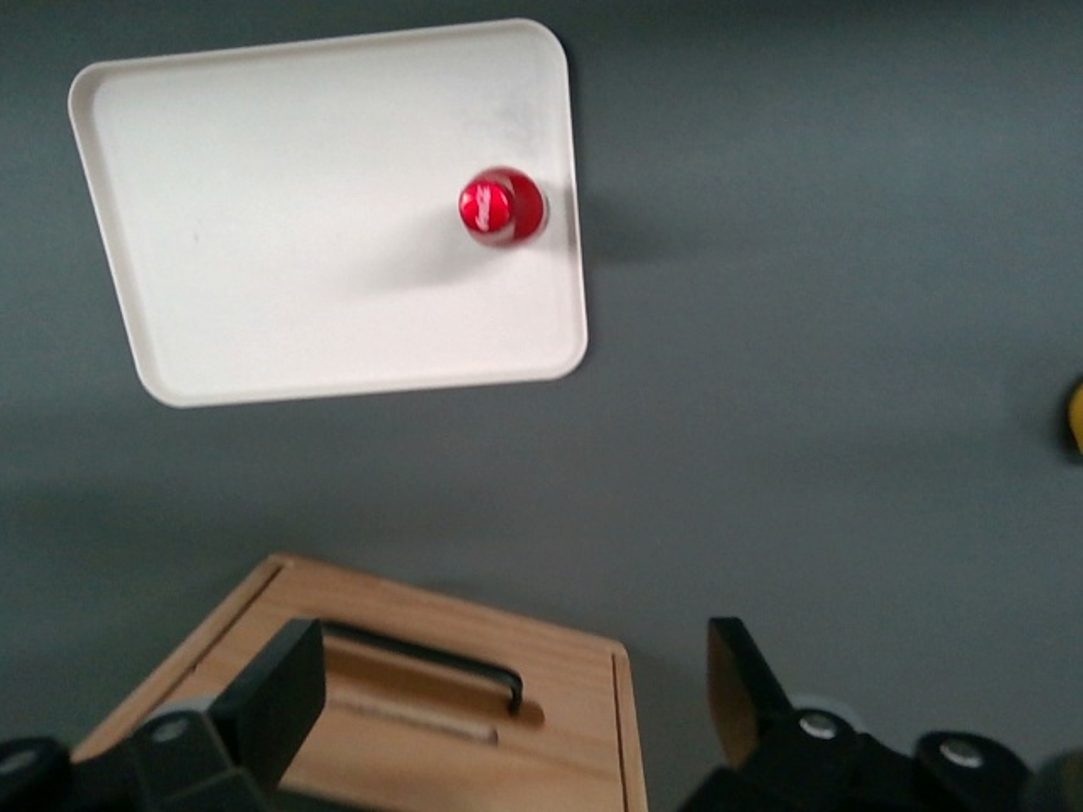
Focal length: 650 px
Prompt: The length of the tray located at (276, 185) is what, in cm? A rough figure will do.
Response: around 38 centimeters

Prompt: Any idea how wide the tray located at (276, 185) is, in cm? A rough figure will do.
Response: My estimate is 27 centimeters.

